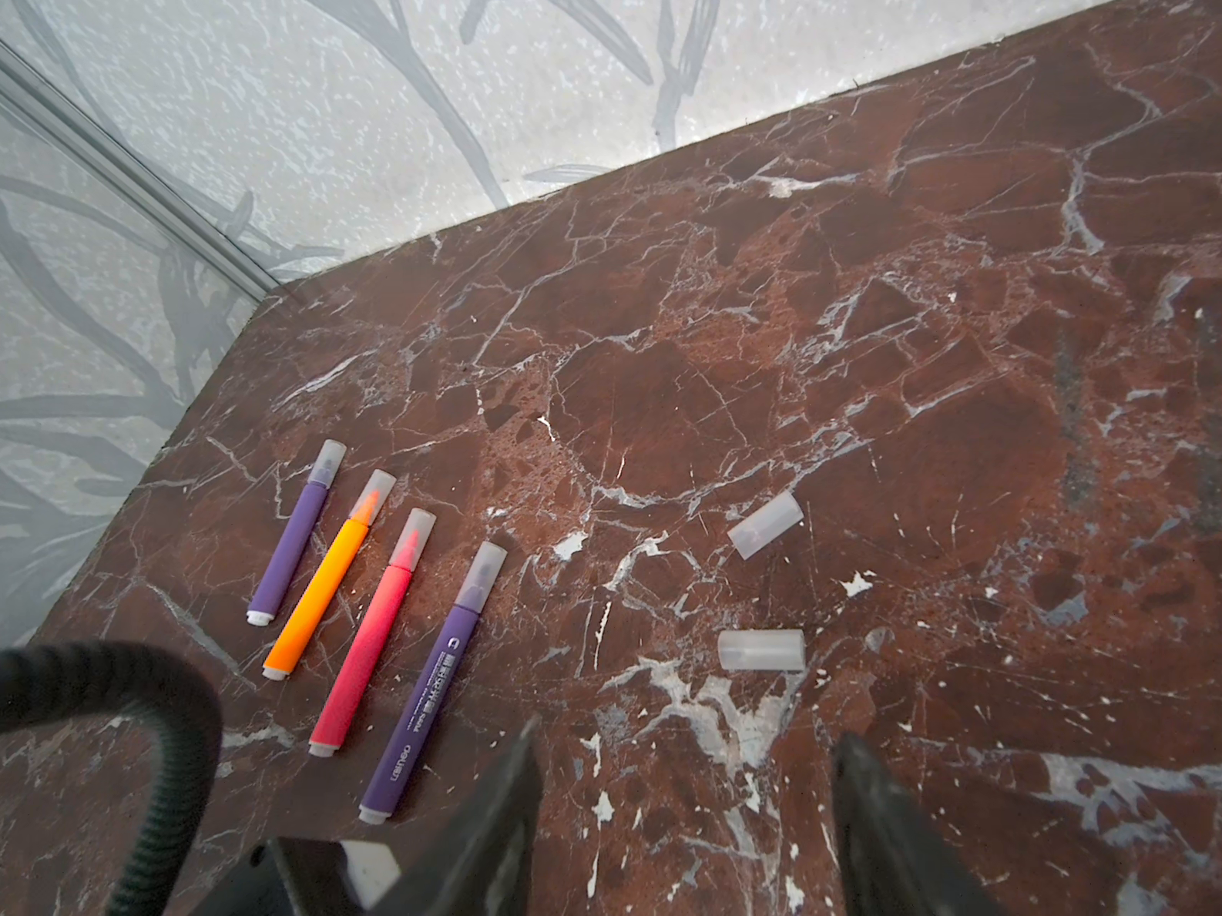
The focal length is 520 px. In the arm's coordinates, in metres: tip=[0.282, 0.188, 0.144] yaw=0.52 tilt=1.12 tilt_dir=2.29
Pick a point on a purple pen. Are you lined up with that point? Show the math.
Purple pen: at (400, 756)
Going straight down, the gripper lands at: (814, 806)
Gap right in the picture ≈ -0.199 m
Gap up in the picture ≈ 0.022 m
Picture right, in the arm's axes = (cos(yaw), sin(yaw)) = (cos(0.52), sin(0.52)) = (0.868, 0.497)
Picture up, in the arm's axes = (-sin(yaw), cos(yaw)) = (-0.497, 0.868)
Move = gap right · picture right + gap up · picture up = -0.199 · (0.868, 0.497) + 0.022 · (-0.497, 0.868) = (-0.184, -0.080) m
New position = tip + move = (0.282, 0.188) + (-0.184, -0.080) = (0.098, 0.108) m
Length of the move = √((-0.184)² + (-0.080)²) = 0.201 m
Lined up (within 0.02 m)? 0.201 ≥ 0.02, so no
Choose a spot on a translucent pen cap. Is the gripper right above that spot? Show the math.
Translucent pen cap: at (472, 596)
Going straight down, the gripper lands at: (814, 806)
Gap right in the picture ≈ -0.176 m
Gap up in the picture ≈ 0.096 m
Picture right, in the arm's axes = (cos(yaw), sin(yaw)) = (cos(0.52), sin(0.52)) = (0.868, 0.497)
Picture up, in the arm's axes = (-sin(yaw), cos(yaw)) = (-0.497, 0.868)
Move = gap right · picture right + gap up · picture up = -0.176 · (0.868, 0.497) + 0.096 · (-0.497, 0.868) = (-0.200, -0.004) m
New position = tip + move = (0.282, 0.188) + (-0.200, -0.004) = (0.082, 0.184) m
Length of the move = √((-0.200)² + (-0.004)²) = 0.200 m
Lined up (within 0.02 m)? 0.200 ≥ 0.02, so no
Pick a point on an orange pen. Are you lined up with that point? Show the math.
Orange pen: at (323, 586)
Going straight down, the gripper lands at: (814, 806)
Gap right in the picture ≈ -0.302 m
Gap up in the picture ≈ 0.117 m
Picture right, in the arm's axes = (cos(yaw), sin(yaw)) = (cos(0.52), sin(0.52)) = (0.868, 0.497)
Picture up, in the arm's axes = (-sin(yaw), cos(yaw)) = (-0.497, 0.868)
Move = gap right · picture right + gap up · picture up = -0.302 · (0.868, 0.497) + 0.117 · (-0.497, 0.868) = (-0.320, -0.049) m
New position = tip + move = (0.282, 0.188) + (-0.320, -0.049) = (-0.038, 0.139) m
Length of the move = √((-0.320)² + (-0.049)²) = 0.324 m
Lined up (within 0.02 m)? 0.324 ≥ 0.02, so no
